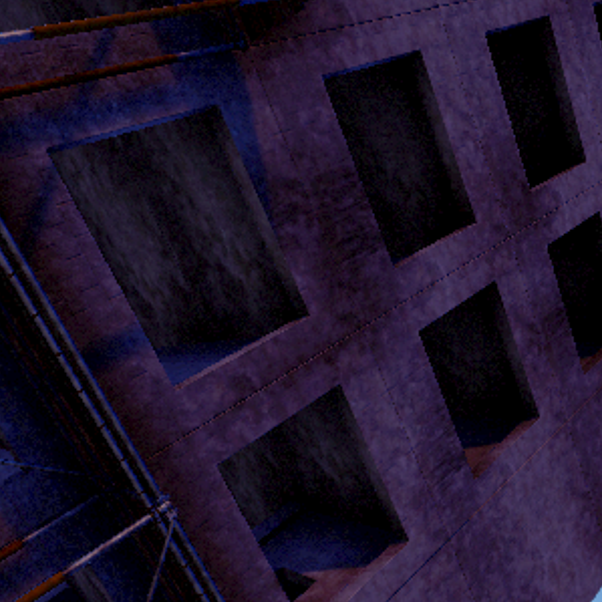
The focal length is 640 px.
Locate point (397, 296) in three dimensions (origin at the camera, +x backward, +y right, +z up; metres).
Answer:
(-10.23, 1.58, 0.03)

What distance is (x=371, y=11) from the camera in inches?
414

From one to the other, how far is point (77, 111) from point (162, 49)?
1367 millimetres

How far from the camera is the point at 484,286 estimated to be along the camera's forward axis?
11383mm

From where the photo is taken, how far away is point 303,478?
42.2 ft

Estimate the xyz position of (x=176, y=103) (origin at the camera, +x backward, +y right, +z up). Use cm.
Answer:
(-859, -140, 229)

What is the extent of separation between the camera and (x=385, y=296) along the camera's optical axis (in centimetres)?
1009

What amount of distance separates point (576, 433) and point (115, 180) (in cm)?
1038

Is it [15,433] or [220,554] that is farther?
[220,554]

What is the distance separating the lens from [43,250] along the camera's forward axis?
24.8 feet

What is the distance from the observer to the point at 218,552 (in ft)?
26.7

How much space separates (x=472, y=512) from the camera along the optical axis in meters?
10.7

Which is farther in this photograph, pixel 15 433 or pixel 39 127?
pixel 39 127

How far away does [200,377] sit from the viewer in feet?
27.2

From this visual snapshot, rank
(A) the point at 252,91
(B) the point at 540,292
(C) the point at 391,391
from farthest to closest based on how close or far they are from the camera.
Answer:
(B) the point at 540,292 > (C) the point at 391,391 > (A) the point at 252,91

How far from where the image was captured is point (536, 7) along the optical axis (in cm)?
1294

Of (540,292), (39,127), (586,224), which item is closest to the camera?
(39,127)

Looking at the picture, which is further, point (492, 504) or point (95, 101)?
point (492, 504)

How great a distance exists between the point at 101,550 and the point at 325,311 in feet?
15.5

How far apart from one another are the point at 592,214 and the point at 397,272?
5.98 meters

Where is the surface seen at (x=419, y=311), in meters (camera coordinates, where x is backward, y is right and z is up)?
(-10.46, 1.99, -0.20)

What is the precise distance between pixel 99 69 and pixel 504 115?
7321mm

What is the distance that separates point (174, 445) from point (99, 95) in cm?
405
